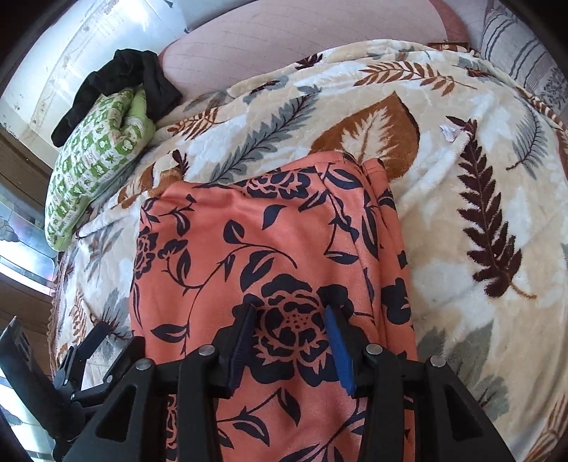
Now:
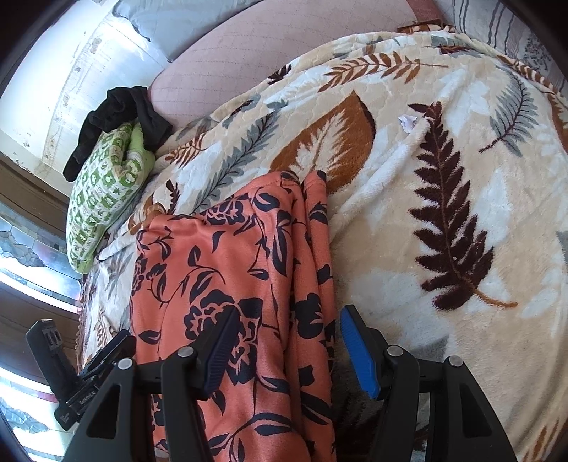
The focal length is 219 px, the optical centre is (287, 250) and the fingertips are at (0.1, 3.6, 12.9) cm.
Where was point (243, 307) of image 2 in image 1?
[322, 296]
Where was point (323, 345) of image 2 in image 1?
[413, 330]
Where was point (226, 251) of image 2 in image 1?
[294, 229]
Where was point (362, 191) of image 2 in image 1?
[420, 185]
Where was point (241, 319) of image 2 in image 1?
[318, 310]
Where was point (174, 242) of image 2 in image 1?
[195, 216]
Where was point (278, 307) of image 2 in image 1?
[374, 293]
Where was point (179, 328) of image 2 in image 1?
[225, 321]
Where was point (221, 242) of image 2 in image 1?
[282, 218]
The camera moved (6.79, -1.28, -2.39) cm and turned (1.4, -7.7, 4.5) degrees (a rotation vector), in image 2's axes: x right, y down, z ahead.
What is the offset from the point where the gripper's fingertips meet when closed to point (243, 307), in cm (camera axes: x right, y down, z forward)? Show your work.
In image 1: (322, 296)
Lens distortion: small
Without the rotation = (322, 296) rotated by (-1.4, 7.7, -4.5) degrees = (357, 299)
Shift in x = 357 − 243 = 114 px
Pixels from centre = 357 − 287 = 70 px
Depth = (focal length × move right − pixels from centre × move ahead) / shift = (219 × 6.79 − 70 × (-2.39)) / 114 = (1487.01 − (-167.3)) / 114 = 1654.31 / 114 = 14.5 cm
Right of the camera ≈ -3.1 cm
Down from the camera ≈ 4.0 cm
From the fingertips = (right, down, depth) − fingertips = (-3.1, 4.0, 14.5) − (0.1, 3.6, 12.9) = (-3.2, 0.4, 1.6) cm
Between the fingers? no
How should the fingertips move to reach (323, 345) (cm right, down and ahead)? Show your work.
In image 1: (413, 330)
Lens distortion: too large to triangulate
Estimated depth ≈ 11.7 cm
Right of the camera ≈ 2.1 cm
Down from the camera ≈ 5.5 cm
From the fingertips = (right, down, depth) − fingertips = (2.1, 5.5, 11.7) − (0.1, 3.6, 12.9) = (2.0, 1.9, -1.2) cm
Between the fingers? maybe
